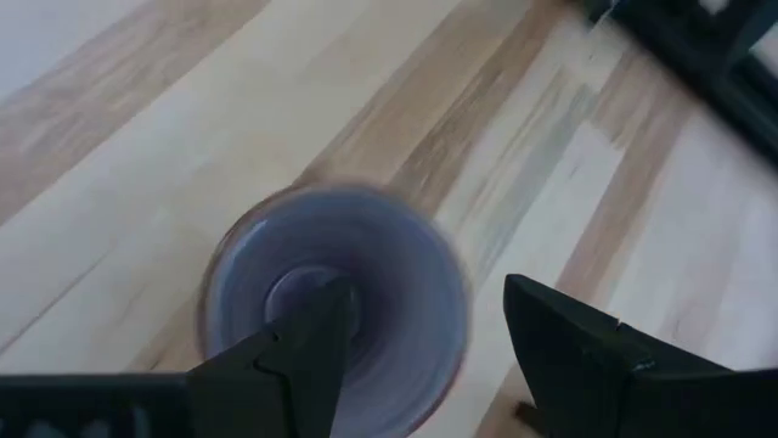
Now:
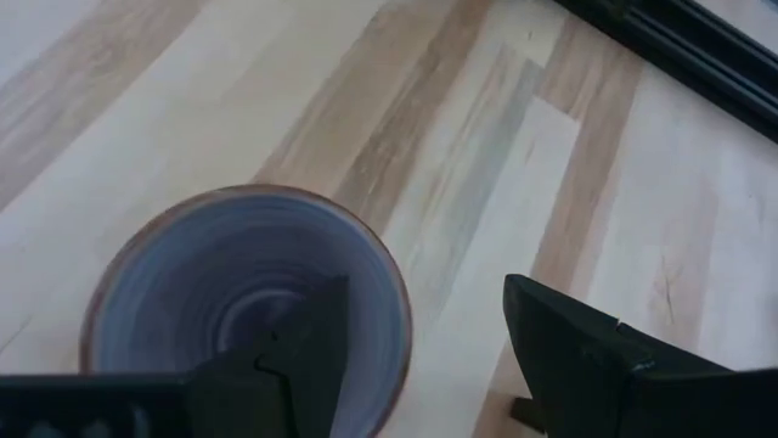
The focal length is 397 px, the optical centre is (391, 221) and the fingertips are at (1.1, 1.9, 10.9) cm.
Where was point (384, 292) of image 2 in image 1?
[438, 279]
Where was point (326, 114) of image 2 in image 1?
[390, 105]
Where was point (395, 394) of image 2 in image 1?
[443, 386]
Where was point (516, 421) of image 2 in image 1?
[520, 422]
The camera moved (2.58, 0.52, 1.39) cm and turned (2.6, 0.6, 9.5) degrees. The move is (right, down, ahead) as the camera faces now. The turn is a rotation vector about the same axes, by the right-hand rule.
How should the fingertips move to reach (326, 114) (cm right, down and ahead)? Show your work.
Same point in image 1: (390, 105)
Lens distortion: small
With the camera's turn undone = (390, 105) rotated by (-2.6, -0.6, -9.5) degrees = (368, 126)
Parallax in x = 368 − 326 = 42 px
Pixels from centre = 368 − 391 = -23 px
Depth = (focal length × move right − pixels from centre × move ahead) ÷ parallax = (397 × 2.58 − (-23) × 1.39) ÷ 42 = (1024.26 − (-31.97)) ÷ 42 = 1056.23 ÷ 42 = 25.1 cm
Right of the camera = (x − centre x) × depth ÷ focal length = (326 − 391) × 25.1 ÷ 397 = -4.1 cm
Down from the camera = (y − centre y) × depth ÷ focal length = (114 − 221) × 25.1 ÷ 397 = -6.8 cm
Offset = (right, down, depth) − fingertips = (-4.1, -6.8, 25.1) − (1.1, 1.9, 10.9) = (-5.2, -8.7, 14.2) cm
Is that point where the fingertips would close? no
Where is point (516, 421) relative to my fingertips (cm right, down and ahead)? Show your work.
Same point in image 1: (520, 422)
Lens distortion: small
With the camera's turn undone = (520, 422) rotated by (-2.6, -0.6, -9.5) degrees = (552, 420)
Parallax in x = 552 − 516 = 36 px
Pixels from centre = 552 − 391 = 161 px
Depth = (focal length × move right − pixels from centre × move ahead) ÷ parallax = (397 × 2.58 − 161 × 1.39) ÷ 36 = (1024.26 − 223.79) ÷ 36 = 800.47 ÷ 36 = 22.2 cm
Right of the camera = (x − centre x) × depth ÷ focal length = (516 − 391) × 22.2 ÷ 397 = 7.0 cm
Down from the camera = (y − centre y) × depth ÷ focal length = (421 − 221) × 22.2 ÷ 397 = 11.2 cm
Offset = (right, down, depth) − fingertips = (7.0, 11.2, 22.2) − (1.1, 1.9, 10.9) = (5.9, 9.3, 11.3) cm
Is that point where the fingertips would close? no
